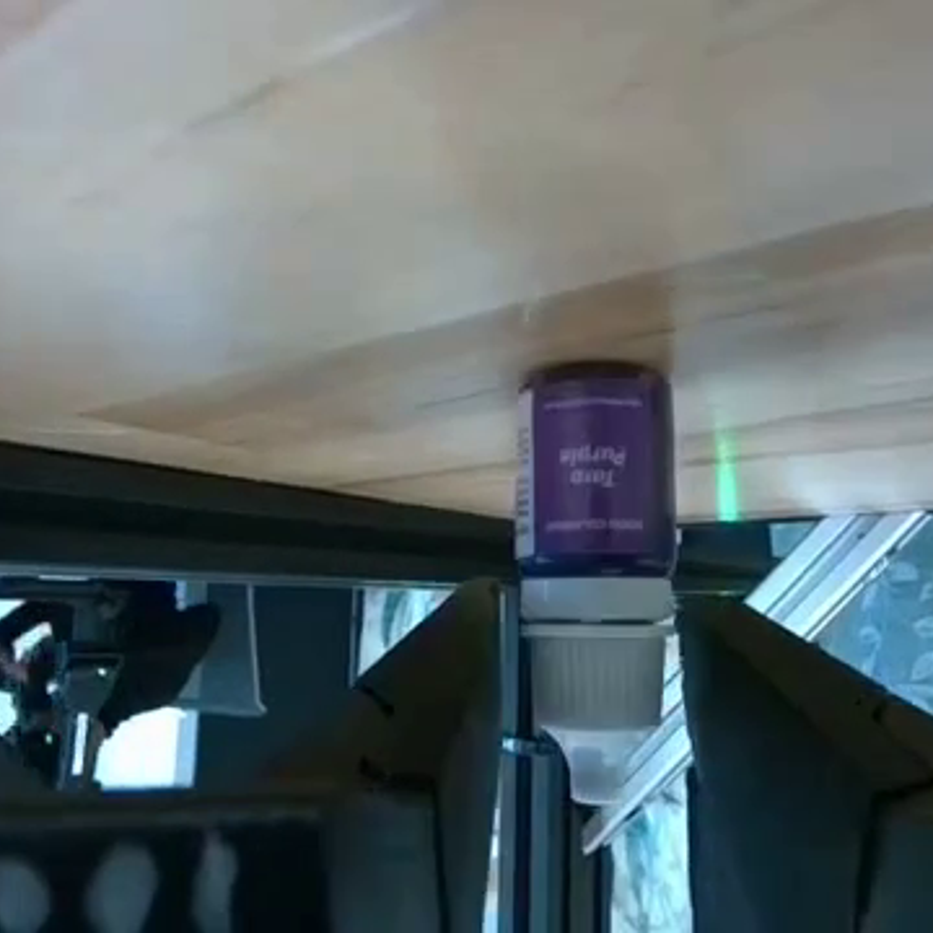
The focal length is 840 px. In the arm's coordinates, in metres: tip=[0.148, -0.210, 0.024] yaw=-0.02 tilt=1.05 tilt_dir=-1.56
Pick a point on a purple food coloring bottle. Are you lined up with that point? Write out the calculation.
Purple food coloring bottle: at (594, 467)
Where the gripper would land if it went straight down: (588, 416)
Gap right in the picture ~ -0.001 m
Gap up in the picture ~ 0.020 m (as if seen from straight overhead; perspective puts the point's pixel below the landing spot)
Picture right, in the arm's axes = (cos(yaw), sin(yaw)) = (cos(-0.02), sin(-0.02)) = (1.000, -0.020)
Picture up, in the arm's axes = (-sin(yaw), cos(yaw)) = (0.020, 1.000)
Move = gap right * picture right + gap up * picture up = -0.001 * (1.000, -0.020) + 0.020 * (0.020, 1.000) = (-0.001, 0.020) m
New position = tip + move = (0.148, -0.210) + (-0.001, 0.020) = (0.147, -0.190) m
Length of the move = sqrt((-0.001)**2 + 0.020**2) = 0.02002 m
Lined up (within 0.02 m)? 0.02002 >= 0.02, so no
